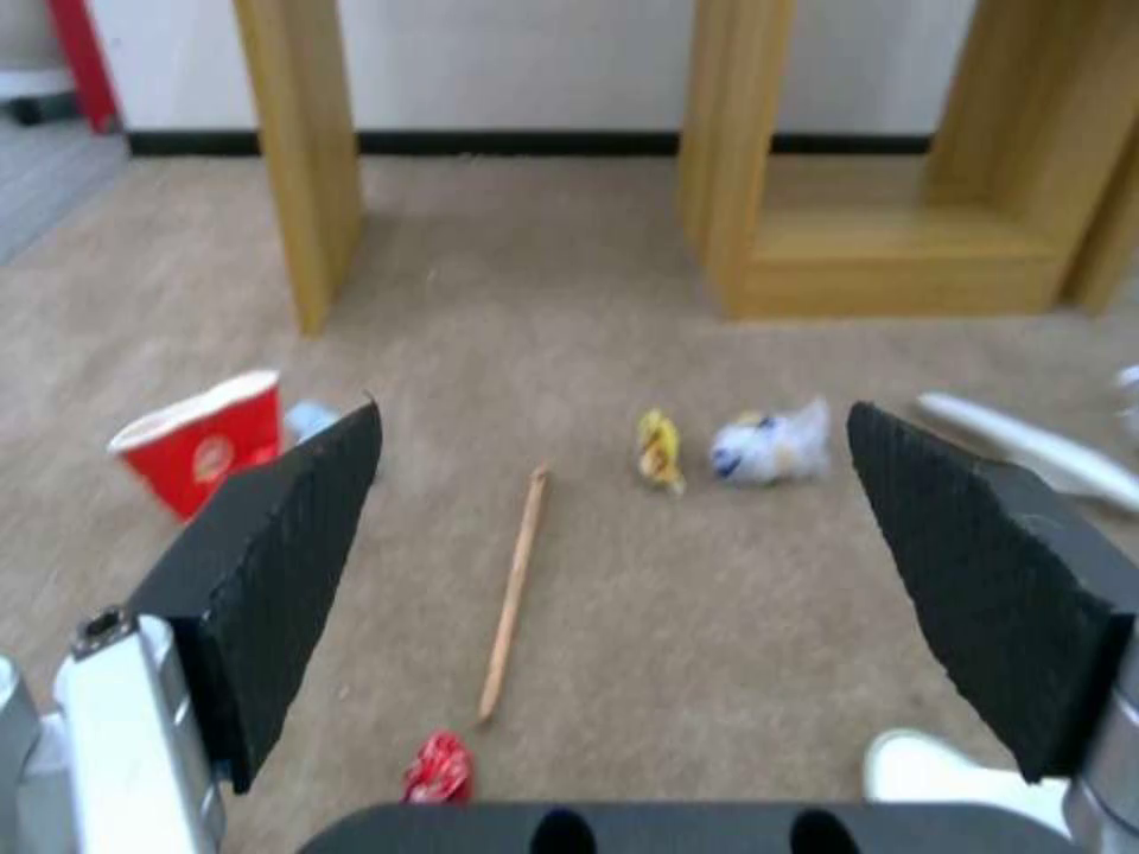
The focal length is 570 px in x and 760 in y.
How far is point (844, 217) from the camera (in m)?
0.997
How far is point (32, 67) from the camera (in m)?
1.415
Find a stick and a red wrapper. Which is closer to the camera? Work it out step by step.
Stick: pixel (516, 582), depth ~ 58.4 cm
Red wrapper: pixel (440, 772), depth ~ 44.1 cm
Comparison: 44.1 < 58.4
Closer: red wrapper
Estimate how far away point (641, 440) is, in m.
0.717
